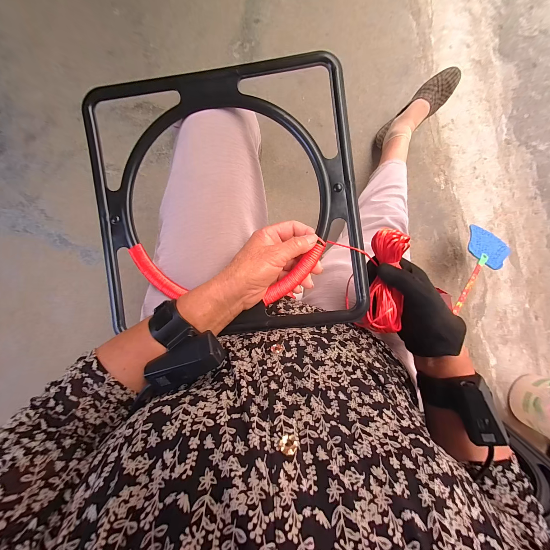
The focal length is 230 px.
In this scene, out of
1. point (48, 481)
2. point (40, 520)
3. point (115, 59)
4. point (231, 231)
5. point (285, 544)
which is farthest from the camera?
point (115, 59)

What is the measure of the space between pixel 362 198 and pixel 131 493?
68.3 cm

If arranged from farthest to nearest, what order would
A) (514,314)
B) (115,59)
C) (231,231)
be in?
(115,59) → (514,314) → (231,231)

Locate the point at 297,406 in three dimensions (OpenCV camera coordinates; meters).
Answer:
(0.018, 0.105, 0.186)

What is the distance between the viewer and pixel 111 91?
11.61 inches

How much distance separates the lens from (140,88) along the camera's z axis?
0.967 feet

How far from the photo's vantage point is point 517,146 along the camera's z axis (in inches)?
34.20

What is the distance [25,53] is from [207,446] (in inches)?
60.50

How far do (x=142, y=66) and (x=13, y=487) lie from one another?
122.7cm

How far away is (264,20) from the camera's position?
871 millimetres

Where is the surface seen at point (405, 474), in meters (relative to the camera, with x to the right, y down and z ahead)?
(0.086, 0.130, 0.153)

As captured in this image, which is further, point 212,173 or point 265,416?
point 212,173

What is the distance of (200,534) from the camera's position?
0.392 ft

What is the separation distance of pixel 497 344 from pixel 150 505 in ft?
3.457

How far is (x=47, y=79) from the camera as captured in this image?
0.900 m

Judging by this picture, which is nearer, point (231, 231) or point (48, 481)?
point (48, 481)

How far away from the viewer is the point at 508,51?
2.925 ft

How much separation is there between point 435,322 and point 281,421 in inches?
8.31

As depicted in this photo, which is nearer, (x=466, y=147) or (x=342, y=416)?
(x=342, y=416)

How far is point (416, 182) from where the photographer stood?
32.72 inches

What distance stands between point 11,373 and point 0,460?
1.132 m

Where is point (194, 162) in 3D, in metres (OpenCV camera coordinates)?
(-0.101, -0.141, 0.294)

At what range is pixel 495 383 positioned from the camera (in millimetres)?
769
